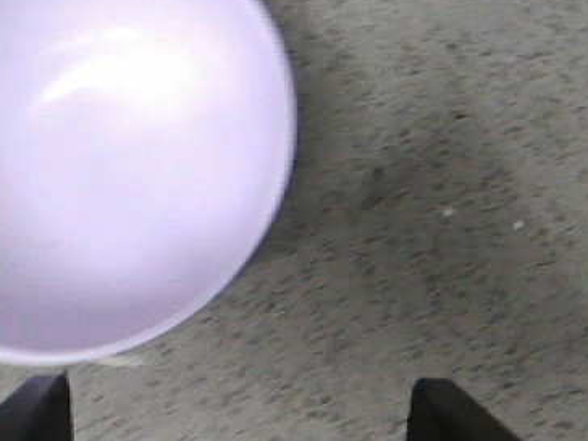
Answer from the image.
The side of the gripper that the bowl is on is the left.
The forward distance from the fingertips along the gripper's pointing direction to the bowl is 17.6 centimeters.
